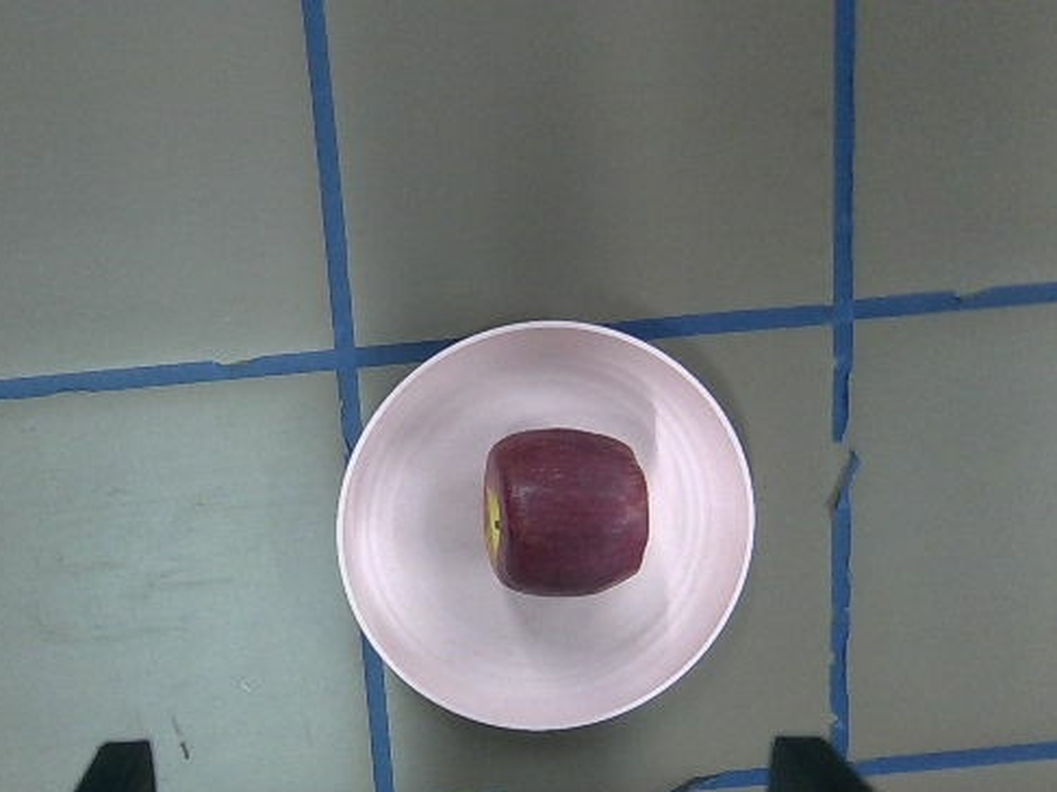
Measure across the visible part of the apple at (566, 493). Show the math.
True span ~ 7.3 cm
Edges: (566, 428), (566, 595)
Span in pixels = 595 - 428 = 167 px
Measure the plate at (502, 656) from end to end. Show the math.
True span ~ 19.7 cm
Edges: (398, 673), (694, 377)
Span in pixels = sqrt((694 - 398)**2 + (673 - 377)**2) = 419 px
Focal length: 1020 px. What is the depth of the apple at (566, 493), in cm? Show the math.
Distance from the camera = focal length * true span / span in pixels = 1020 * 7.3 / 167 = 44.6 cm
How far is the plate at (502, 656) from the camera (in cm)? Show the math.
Distance from the camera = focal length * true span / span in pixels = 1020 * 19.7 / 419 = 48.0 cm
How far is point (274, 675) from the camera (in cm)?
52.3
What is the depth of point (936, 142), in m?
0.47
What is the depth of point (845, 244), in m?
0.48
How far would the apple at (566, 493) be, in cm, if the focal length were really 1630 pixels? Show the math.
Distance from the camera = focal length * true span / span in pixels = 1630 * 7.3 / 167 = 71.3 cm
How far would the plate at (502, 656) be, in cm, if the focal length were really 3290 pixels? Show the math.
Distance from the camera = focal length * true span / span in pixels = 3290 * 19.7 / 419 = 154.7 cm
